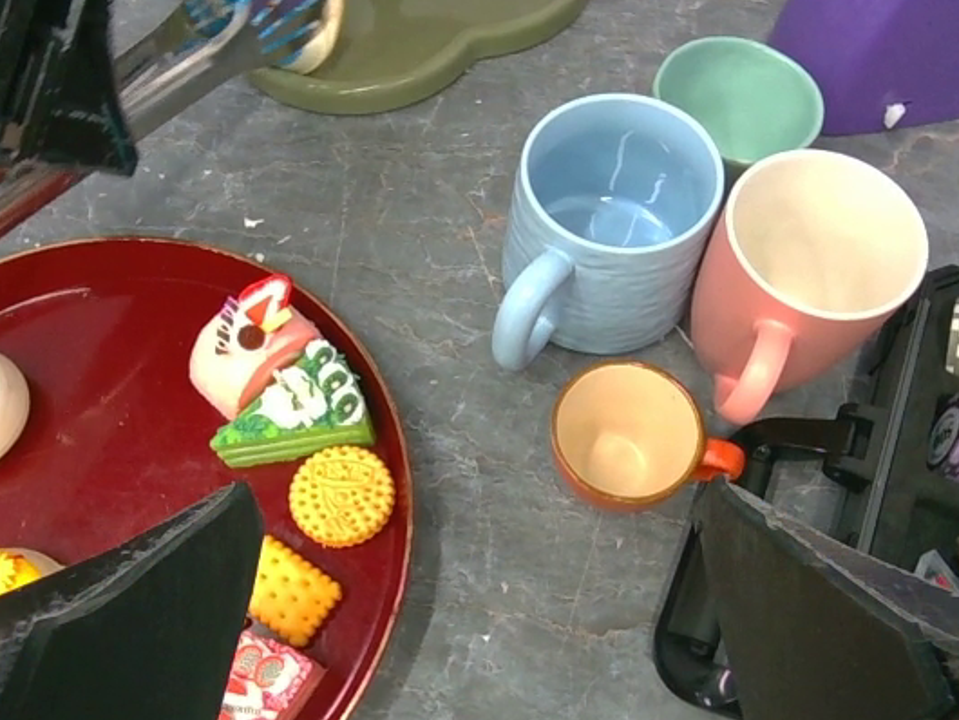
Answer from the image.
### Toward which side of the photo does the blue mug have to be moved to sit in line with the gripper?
left

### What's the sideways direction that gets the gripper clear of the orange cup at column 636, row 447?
left

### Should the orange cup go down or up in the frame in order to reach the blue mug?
up

